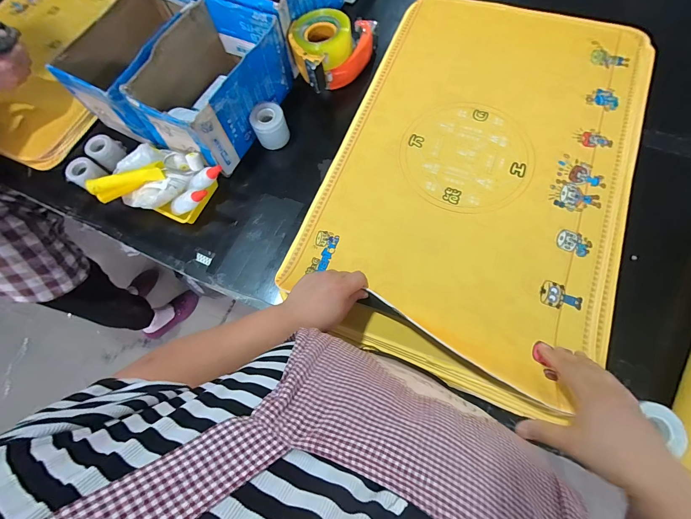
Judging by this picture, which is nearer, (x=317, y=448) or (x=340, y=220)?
(x=317, y=448)

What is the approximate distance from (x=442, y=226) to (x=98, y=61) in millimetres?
757

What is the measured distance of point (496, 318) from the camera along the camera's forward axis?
0.492 m

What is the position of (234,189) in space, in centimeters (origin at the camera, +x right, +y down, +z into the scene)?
(-22.8, -14.3, 64.3)

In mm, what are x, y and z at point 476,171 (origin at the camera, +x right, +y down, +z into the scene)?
(243, -164, 582)

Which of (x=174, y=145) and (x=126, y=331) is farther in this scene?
(x=126, y=331)

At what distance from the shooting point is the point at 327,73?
2.078 ft

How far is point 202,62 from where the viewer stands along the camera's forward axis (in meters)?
0.670

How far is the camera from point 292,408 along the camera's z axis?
0.214 m

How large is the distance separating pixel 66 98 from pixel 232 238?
1.955 ft

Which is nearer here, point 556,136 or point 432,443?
point 432,443

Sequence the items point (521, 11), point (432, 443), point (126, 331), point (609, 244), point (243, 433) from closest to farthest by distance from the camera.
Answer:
1. point (243, 433)
2. point (432, 443)
3. point (609, 244)
4. point (521, 11)
5. point (126, 331)

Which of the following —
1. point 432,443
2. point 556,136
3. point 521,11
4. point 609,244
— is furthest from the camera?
point 521,11

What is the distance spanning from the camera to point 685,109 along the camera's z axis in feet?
2.249

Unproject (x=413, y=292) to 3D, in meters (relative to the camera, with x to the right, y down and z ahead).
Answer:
(0.114, 0.055, 0.525)

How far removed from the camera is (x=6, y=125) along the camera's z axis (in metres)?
0.722

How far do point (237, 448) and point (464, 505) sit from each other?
0.466 ft

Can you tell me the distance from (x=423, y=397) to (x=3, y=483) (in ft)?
0.865

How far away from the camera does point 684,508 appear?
0.266 metres

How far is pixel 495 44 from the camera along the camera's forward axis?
68.3 cm

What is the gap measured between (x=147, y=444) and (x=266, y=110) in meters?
0.598

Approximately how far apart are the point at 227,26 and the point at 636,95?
0.827 m

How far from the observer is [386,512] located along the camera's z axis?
0.575 feet
